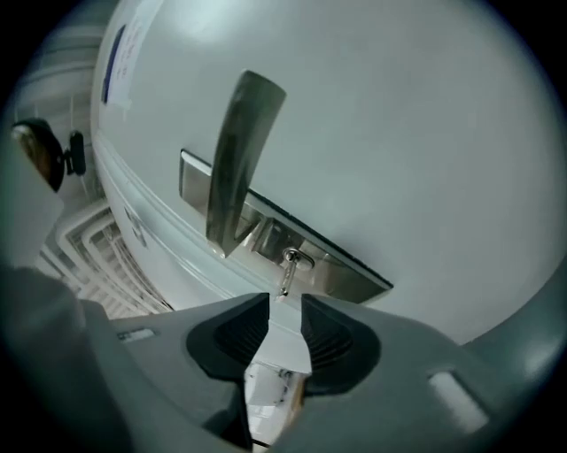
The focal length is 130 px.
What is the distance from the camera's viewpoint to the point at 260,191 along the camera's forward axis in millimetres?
133

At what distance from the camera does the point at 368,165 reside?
9.3cm

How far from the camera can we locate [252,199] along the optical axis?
0.442ft

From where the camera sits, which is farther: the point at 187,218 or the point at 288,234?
the point at 187,218

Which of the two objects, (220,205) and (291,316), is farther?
(291,316)

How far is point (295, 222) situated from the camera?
137 mm

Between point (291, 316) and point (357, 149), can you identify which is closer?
point (357, 149)

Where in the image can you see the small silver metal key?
(288, 272)

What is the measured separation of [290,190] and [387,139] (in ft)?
0.31

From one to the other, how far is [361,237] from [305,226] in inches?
2.38

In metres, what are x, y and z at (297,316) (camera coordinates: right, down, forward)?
(0.027, 0.189, 0.247)

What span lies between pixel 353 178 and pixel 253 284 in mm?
227

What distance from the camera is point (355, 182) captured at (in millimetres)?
103

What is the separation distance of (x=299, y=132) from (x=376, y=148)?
63 mm

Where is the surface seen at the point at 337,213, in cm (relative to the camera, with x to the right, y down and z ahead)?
(5.1, -1.2, 12.2)

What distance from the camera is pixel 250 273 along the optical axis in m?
0.22

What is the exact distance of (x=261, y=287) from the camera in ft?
0.76

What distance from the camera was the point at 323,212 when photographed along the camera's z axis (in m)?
0.13
